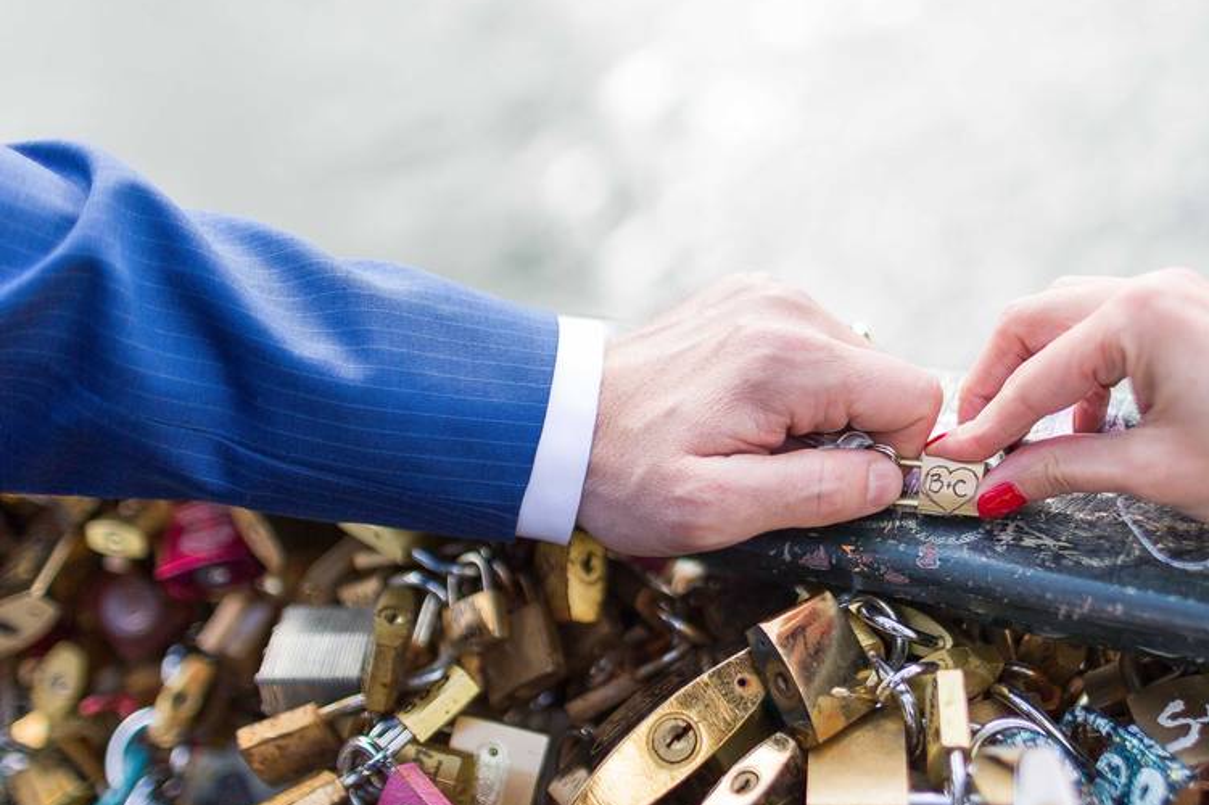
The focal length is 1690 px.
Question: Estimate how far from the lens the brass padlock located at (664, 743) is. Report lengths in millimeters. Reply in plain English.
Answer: Close to 639 mm.

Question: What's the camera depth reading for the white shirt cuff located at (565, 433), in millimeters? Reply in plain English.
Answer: Its depth is about 687 mm.

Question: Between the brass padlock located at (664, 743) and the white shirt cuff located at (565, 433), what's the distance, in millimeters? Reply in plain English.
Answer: 134 mm or so.

